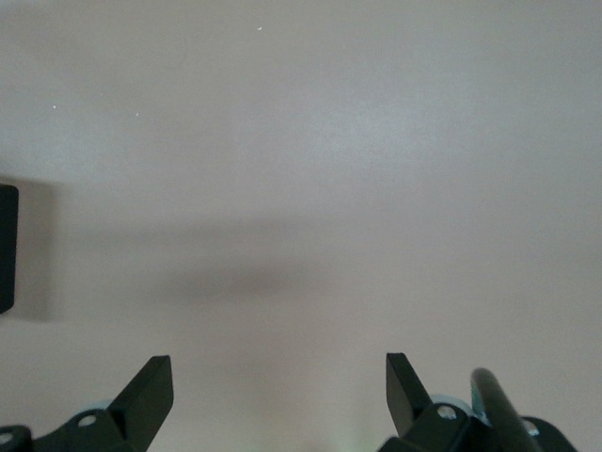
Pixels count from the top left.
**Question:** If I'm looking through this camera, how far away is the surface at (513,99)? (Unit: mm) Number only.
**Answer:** 570

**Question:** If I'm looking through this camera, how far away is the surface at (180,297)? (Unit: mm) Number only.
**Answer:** 641

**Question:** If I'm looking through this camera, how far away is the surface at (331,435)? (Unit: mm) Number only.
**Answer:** 674

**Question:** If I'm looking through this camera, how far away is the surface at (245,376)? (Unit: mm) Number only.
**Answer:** 659

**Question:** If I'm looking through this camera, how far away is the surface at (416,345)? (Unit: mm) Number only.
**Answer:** 640

